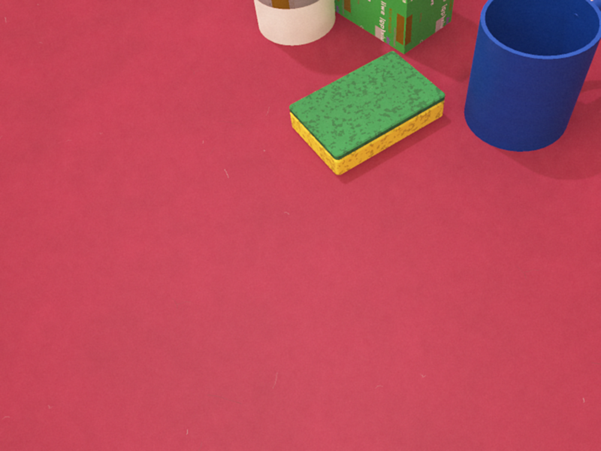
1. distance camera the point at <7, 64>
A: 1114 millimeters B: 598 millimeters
B
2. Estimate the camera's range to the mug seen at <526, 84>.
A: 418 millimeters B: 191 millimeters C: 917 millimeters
A
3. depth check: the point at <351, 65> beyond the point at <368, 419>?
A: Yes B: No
A
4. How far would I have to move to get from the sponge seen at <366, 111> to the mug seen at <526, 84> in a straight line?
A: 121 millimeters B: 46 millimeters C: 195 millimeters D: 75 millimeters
A
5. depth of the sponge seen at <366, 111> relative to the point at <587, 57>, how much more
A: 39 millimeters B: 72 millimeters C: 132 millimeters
B
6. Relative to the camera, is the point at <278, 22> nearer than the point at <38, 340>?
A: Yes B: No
B
